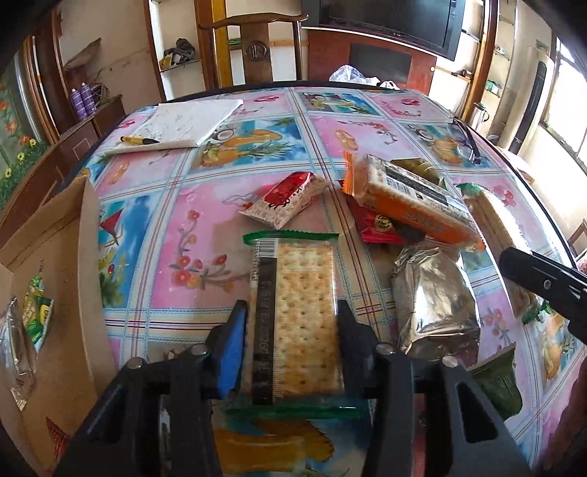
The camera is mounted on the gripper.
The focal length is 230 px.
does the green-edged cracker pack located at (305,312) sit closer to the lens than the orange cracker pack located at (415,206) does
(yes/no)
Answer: yes
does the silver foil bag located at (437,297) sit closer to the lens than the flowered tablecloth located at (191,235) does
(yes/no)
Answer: yes
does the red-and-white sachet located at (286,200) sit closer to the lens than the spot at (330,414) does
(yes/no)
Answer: no
